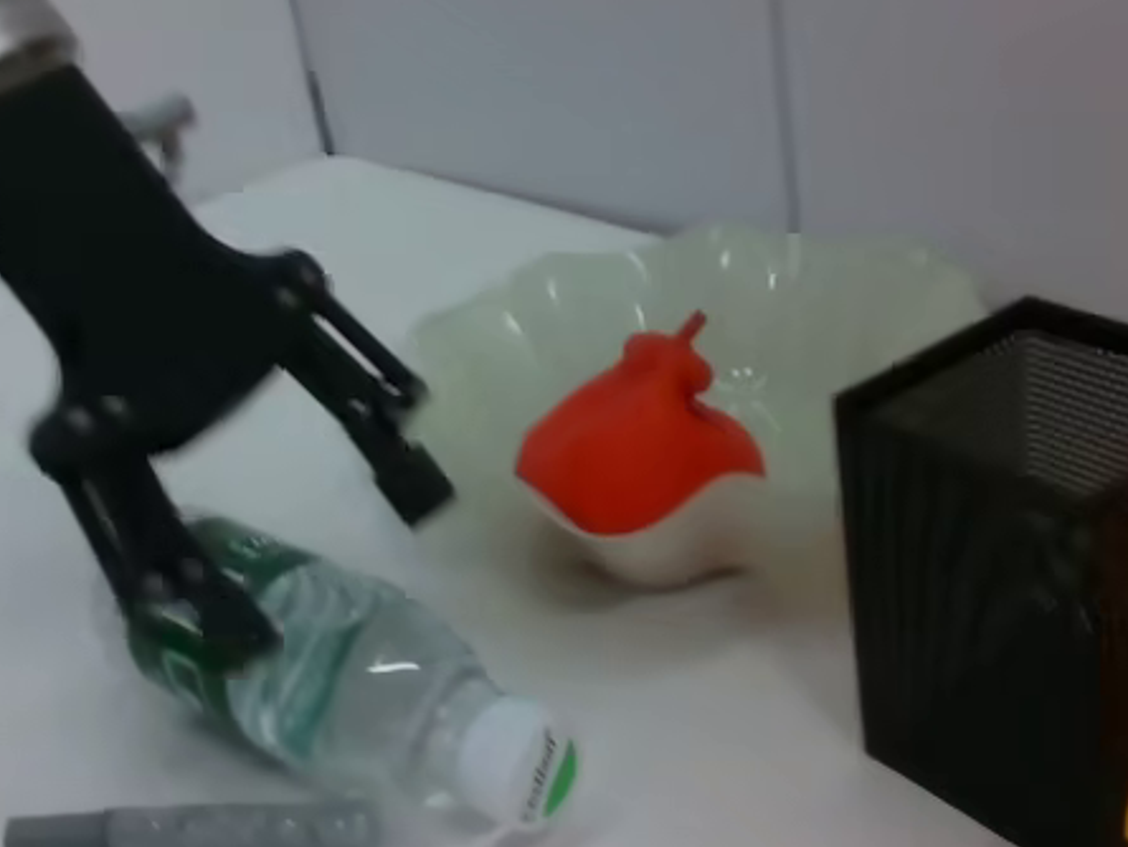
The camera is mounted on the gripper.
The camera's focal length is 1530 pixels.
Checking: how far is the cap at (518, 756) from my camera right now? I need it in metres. roughly 0.388 m
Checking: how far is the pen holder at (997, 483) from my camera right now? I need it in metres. roughly 0.336 m
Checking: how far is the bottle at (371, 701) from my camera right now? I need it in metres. roughly 0.419 m
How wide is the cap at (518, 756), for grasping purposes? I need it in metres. roughly 0.032 m
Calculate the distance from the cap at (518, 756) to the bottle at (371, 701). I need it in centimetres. roughly 4.8 cm
